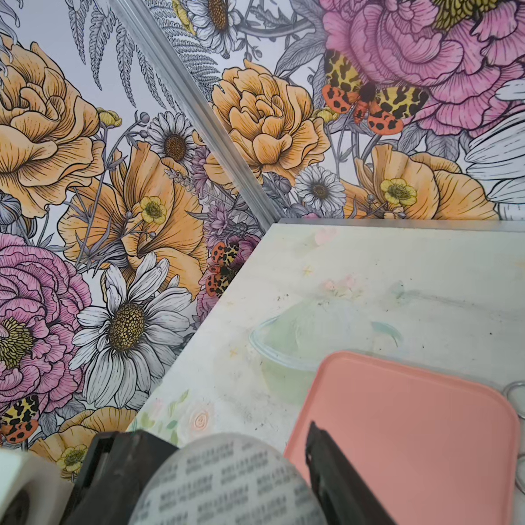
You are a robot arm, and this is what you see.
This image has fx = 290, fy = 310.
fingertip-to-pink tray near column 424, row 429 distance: 35 centimeters.
